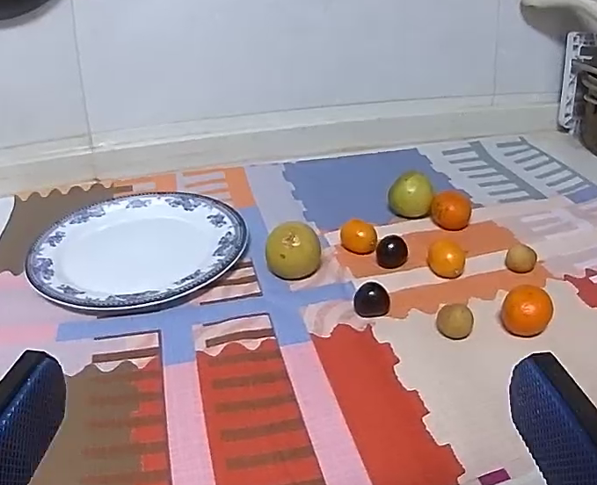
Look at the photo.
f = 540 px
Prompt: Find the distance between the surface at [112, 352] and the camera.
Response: Somewhere near 384 mm.

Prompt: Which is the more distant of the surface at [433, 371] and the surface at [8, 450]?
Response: The surface at [433, 371] is the more distant one.

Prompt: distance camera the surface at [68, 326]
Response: Somewhere near 408 mm.

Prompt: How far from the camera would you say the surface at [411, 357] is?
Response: 375 mm or so.

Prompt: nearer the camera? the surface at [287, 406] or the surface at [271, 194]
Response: the surface at [287, 406]

